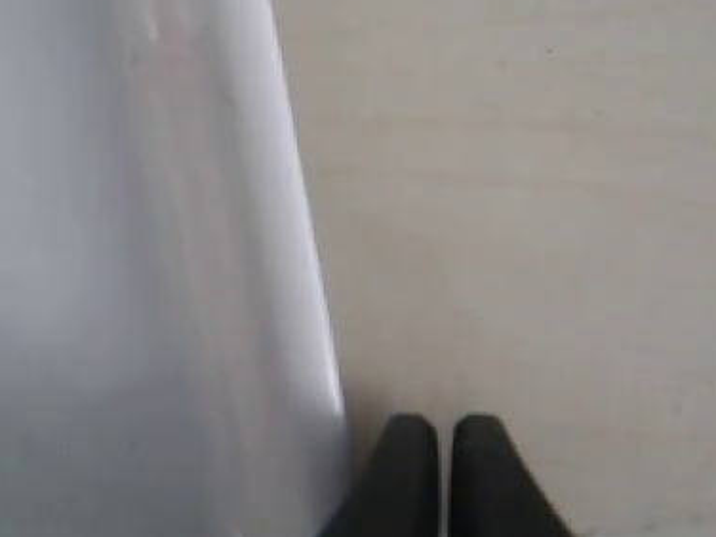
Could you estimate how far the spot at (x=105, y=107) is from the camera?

4.9in.

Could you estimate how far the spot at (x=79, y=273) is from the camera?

5.0in.

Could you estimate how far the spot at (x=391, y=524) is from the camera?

3.5in.

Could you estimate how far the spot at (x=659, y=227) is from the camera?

5.0in.

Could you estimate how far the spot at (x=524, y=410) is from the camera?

5.1in.

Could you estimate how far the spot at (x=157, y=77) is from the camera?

4.9in.

